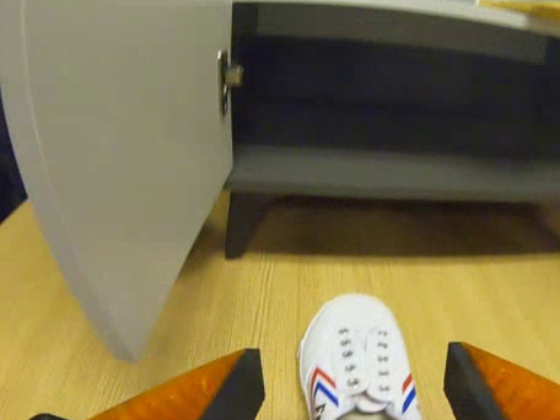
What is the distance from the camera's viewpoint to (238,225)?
453 mm

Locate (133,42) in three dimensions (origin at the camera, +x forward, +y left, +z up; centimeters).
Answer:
(16.8, 7.6, 9.0)

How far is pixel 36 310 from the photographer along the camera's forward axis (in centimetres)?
38.5

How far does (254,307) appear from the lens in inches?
16.01

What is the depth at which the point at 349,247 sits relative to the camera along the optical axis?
0.48 metres

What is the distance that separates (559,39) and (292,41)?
0.43 m

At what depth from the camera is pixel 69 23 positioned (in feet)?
0.38

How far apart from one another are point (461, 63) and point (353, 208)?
1.024 ft

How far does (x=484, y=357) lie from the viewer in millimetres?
124

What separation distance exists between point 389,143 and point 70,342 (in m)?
0.45

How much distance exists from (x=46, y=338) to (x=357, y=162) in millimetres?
408

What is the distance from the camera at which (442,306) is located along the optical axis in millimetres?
389

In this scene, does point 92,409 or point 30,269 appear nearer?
point 92,409

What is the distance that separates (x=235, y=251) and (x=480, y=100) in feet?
1.55

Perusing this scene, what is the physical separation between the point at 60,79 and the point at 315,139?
35.8 cm

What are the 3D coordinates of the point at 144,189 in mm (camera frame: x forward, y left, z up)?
(213, 77, 12)

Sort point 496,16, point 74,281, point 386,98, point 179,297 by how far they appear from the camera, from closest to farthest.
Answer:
point 74,281
point 496,16
point 179,297
point 386,98

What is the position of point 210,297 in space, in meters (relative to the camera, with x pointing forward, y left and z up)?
(0.418, 0.078, -0.109)

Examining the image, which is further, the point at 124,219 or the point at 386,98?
the point at 386,98

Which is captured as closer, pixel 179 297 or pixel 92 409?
pixel 92 409

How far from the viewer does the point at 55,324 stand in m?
0.37

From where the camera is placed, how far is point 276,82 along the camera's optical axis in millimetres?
585

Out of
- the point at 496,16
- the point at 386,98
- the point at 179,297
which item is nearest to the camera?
the point at 496,16
